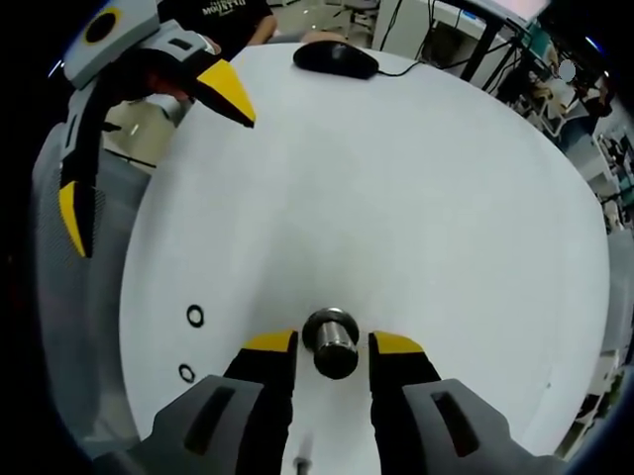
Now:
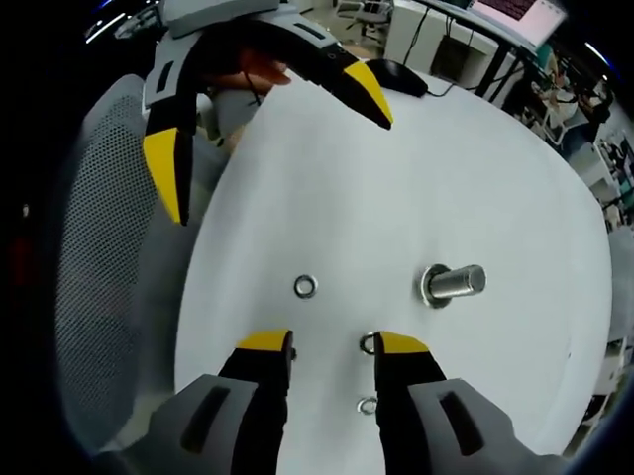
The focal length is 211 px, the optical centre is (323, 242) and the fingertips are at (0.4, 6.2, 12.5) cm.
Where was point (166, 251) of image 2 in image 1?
[105, 268]
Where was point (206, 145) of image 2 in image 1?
[125, 170]
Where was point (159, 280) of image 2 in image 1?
[104, 291]
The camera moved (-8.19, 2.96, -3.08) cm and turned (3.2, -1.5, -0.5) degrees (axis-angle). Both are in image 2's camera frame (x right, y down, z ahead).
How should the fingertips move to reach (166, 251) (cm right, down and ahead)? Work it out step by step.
Match in image 1: (105, 268)
Lens distortion: too large to triangulate
Depth by eye ≈ 16.8 cm
Right of the camera ≈ -15.7 cm
Down from the camera ≈ 0.9 cm
From the fingertips = (right, down, depth) - fingertips = (-15.7, 0.9, 16.8) - (0.4, 6.2, 12.5) = (-16.1, -5.3, 4.3) cm
If I closed now, would that point be between the fingertips? no
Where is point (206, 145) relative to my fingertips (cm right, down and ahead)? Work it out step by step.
Match in image 1: (125, 170)
Lens distortion: too large to triangulate
Depth by eye ≈ 17.9 cm
Right of the camera ≈ -12.3 cm
Down from the camera ≈ -10.1 cm
From the fingertips = (right, down, depth) - fingertips = (-12.3, -10.1, 17.9) - (0.4, 6.2, 12.5) = (-12.7, -16.3, 5.4) cm
If I closed now, would that point be between the fingertips? no
